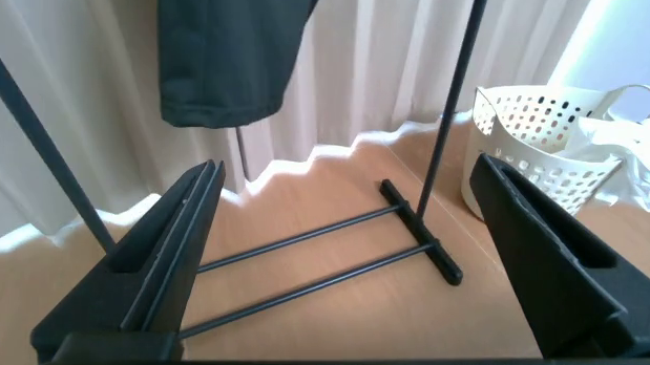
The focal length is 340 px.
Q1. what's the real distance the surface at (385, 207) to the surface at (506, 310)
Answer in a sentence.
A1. It's about 45.6 centimeters.

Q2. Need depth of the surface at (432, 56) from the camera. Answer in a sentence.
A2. I'd say 123.8 centimeters.

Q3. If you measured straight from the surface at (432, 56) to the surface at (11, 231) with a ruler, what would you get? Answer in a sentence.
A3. It's about 150.2 centimeters.

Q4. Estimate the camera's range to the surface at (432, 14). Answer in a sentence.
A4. It's about 113.3 centimeters away.

